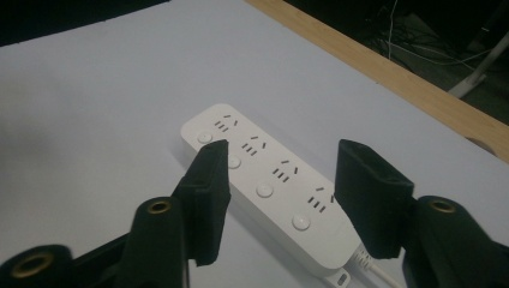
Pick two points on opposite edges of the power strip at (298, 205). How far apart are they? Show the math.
True size ≈ 19.8 cm
Endpoints: (199, 114), (352, 256)
Size in pixels = √((352 − 199)² + (256 − 114)²) = 209 px
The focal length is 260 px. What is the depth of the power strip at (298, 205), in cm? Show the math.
Depth = focal length × true size ÷ size in pixels = 260 × 19.8 ÷ 209 = 24.6 cm
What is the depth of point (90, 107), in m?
0.327
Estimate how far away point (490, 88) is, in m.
1.519
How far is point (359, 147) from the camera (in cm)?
9.2
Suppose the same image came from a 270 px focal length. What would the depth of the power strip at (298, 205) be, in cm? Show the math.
Depth = focal length × true size ÷ size in pixels = 270 × 19.8 ÷ 209 = 25.6 cm
